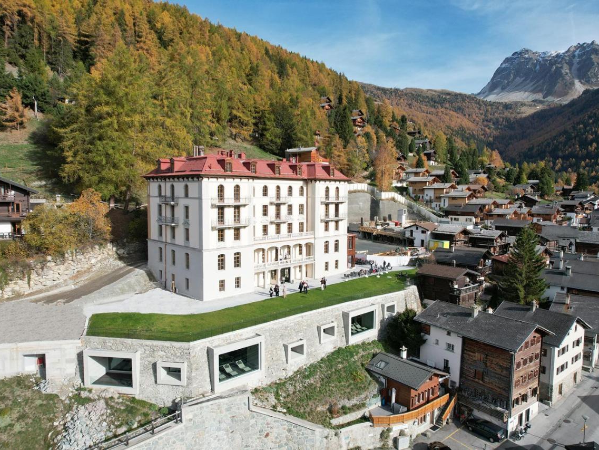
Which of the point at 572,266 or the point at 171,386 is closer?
the point at 171,386

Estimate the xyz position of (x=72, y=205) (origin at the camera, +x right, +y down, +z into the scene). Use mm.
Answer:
(-19572, -1686, 33818)

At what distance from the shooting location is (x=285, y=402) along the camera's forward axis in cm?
2658

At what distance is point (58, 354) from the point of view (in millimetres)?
23627

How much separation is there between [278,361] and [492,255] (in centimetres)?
3316

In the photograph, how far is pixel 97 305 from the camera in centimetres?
2966

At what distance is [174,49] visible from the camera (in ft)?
253

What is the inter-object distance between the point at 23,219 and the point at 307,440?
28.5 metres

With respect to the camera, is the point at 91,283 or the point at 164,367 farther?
the point at 91,283

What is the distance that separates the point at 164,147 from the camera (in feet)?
146

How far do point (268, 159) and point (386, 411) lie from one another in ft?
177

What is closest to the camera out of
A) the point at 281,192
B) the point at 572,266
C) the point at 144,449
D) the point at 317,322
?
the point at 144,449

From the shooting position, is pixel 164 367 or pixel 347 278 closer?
pixel 164 367

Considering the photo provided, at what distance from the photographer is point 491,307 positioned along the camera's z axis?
40338 mm

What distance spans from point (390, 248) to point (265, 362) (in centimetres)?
3351

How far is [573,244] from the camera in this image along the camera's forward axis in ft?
205

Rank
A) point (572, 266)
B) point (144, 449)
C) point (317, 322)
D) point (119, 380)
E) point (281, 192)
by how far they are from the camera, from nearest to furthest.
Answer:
point (144, 449), point (119, 380), point (317, 322), point (281, 192), point (572, 266)

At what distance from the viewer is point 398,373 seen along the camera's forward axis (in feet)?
96.7

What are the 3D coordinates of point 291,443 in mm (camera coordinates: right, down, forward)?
(-490, 13792, 24511)

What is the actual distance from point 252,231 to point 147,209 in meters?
14.4

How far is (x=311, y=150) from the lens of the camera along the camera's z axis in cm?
4970

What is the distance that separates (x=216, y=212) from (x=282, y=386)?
14606 millimetres

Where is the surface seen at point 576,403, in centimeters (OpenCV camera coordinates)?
(2246, 1446, 3110)
